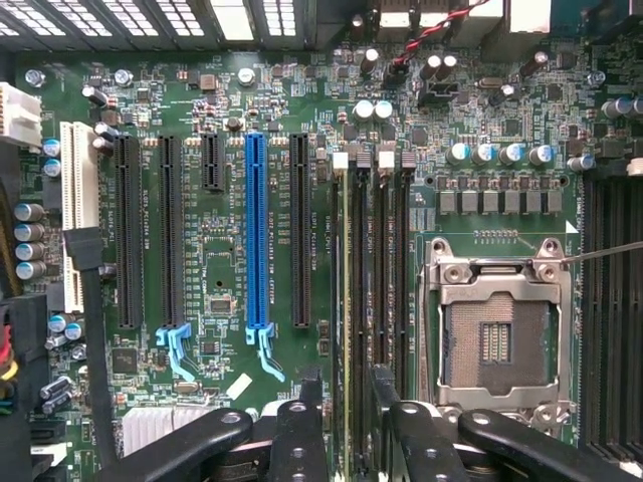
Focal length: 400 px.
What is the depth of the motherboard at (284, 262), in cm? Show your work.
True size ≈ 26.1 cm
Edges: (22, 269), (566, 256)
Size in pixels = √((566 − 22)² + (269 − 256)²) = 544 px
Depth = focal length × true size ÷ size in pixels = 400 × 26.1 ÷ 544 = 19.2 cm
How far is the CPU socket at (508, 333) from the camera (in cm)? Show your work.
True size ≈ 7.2 cm
Edges: (427, 334), (570, 333)
Size in pixels = √((570 − 427)² + (334 − 333)²) = 143 px
Depth = focal length × true size ÷ size in pixels = 400 × 7.2 ÷ 143 = 20.1 cm
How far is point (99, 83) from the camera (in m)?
0.188
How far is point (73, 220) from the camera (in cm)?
17.8
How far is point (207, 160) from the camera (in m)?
0.181
